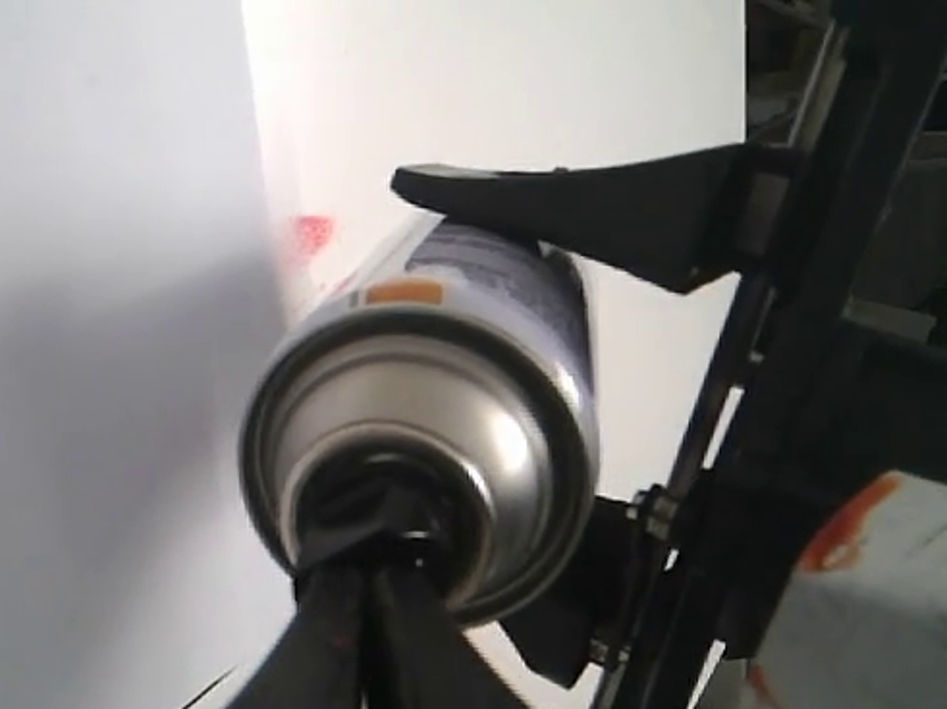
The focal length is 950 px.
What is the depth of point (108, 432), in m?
0.23
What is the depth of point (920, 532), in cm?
12.7
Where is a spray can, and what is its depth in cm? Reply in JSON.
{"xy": [444, 365], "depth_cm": 14.3}
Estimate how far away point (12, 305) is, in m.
0.20
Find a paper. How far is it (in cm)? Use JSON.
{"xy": [14, 322], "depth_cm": 20.3}
